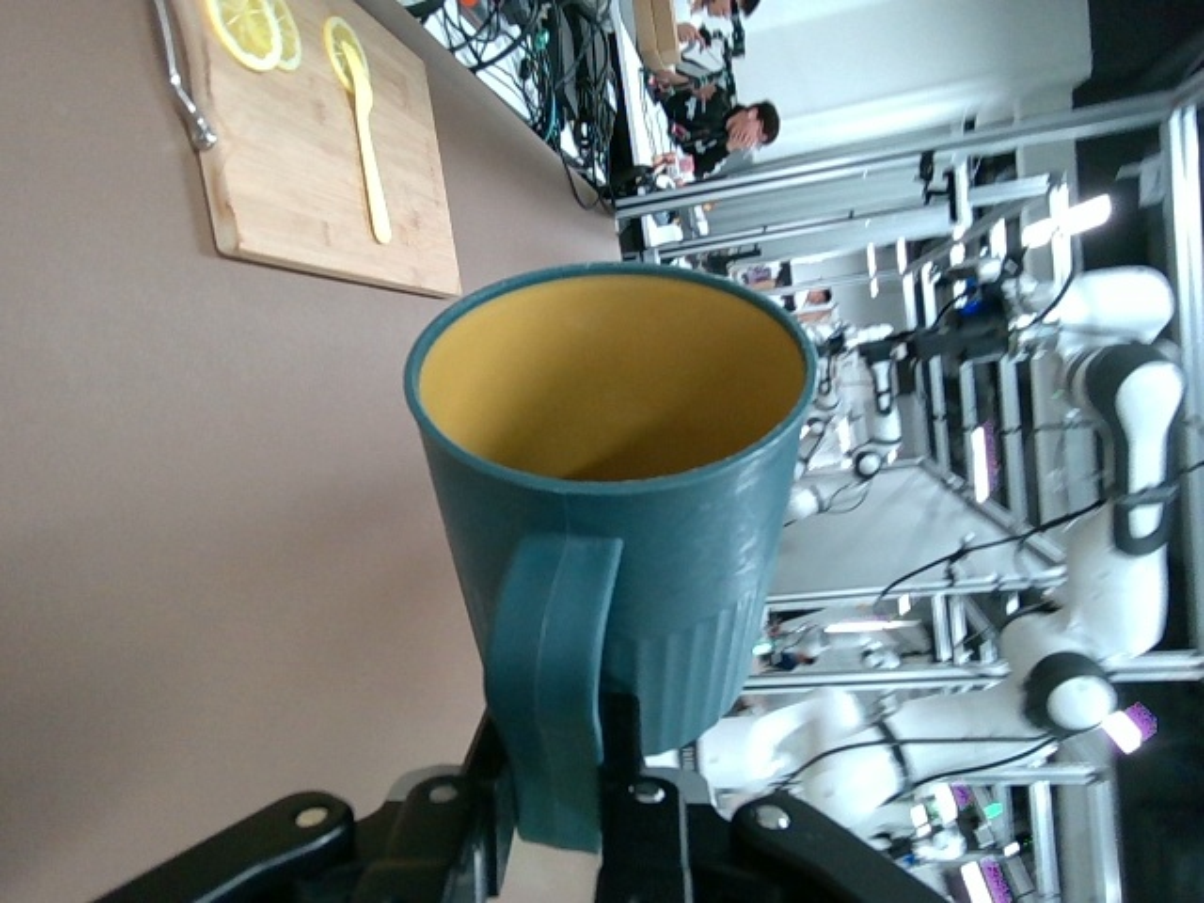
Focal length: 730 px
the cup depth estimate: 19.0 centimeters.
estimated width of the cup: 6.6 centimeters.
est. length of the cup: 10.9 centimeters.
